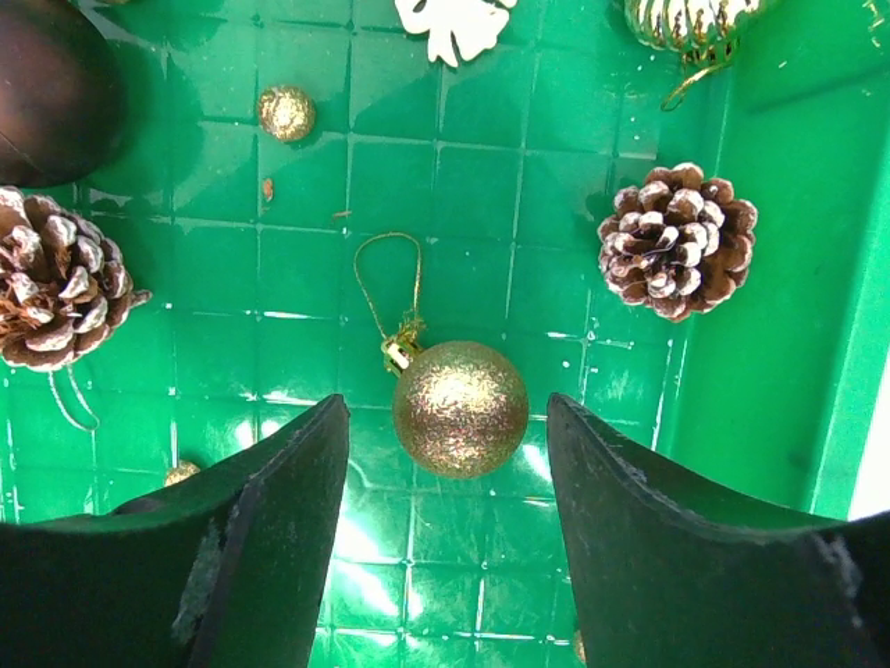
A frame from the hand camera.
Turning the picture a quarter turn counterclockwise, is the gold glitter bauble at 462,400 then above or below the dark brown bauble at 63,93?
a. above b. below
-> a
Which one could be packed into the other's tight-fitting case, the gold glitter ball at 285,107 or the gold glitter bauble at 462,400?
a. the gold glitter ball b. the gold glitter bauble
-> a
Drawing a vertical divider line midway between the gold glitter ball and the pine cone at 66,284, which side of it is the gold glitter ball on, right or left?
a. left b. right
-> b
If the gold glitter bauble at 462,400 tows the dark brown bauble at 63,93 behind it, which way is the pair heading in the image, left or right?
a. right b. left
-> a
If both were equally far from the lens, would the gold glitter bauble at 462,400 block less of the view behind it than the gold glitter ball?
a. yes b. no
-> b
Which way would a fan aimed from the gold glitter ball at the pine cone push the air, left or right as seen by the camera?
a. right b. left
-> b
